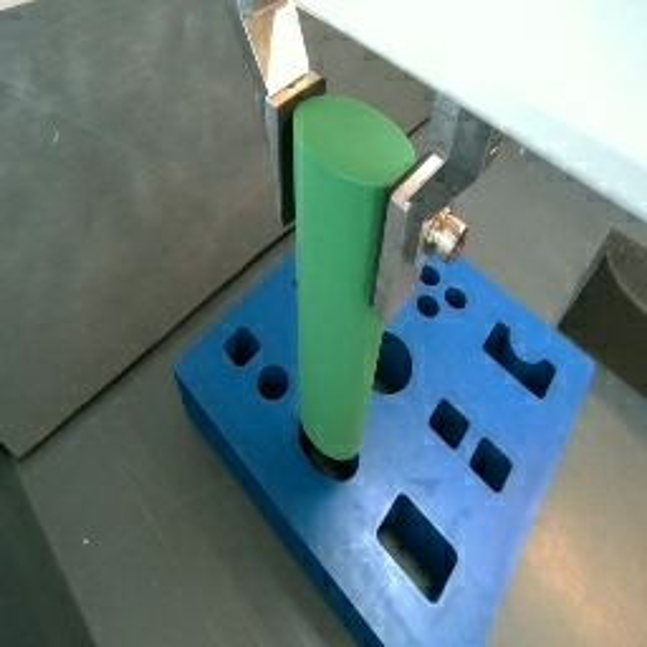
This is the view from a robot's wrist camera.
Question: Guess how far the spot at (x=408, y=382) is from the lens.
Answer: 12.0 in.

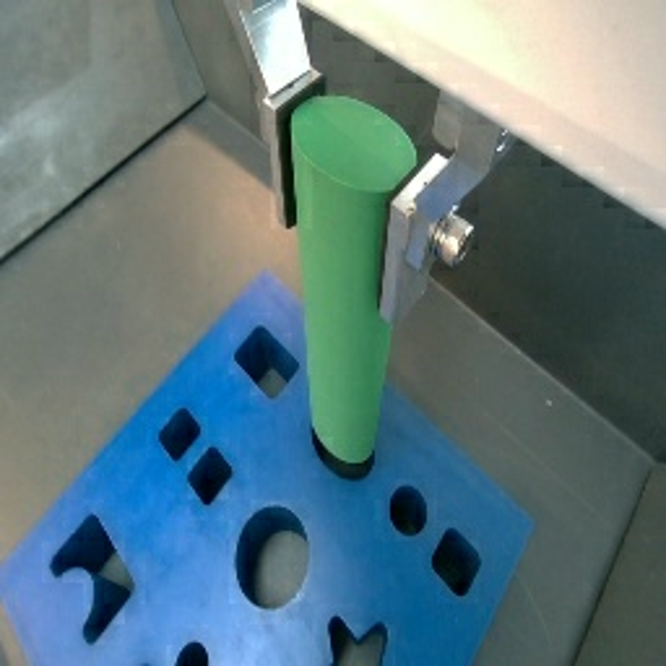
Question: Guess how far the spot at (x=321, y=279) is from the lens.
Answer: 5.4 in.

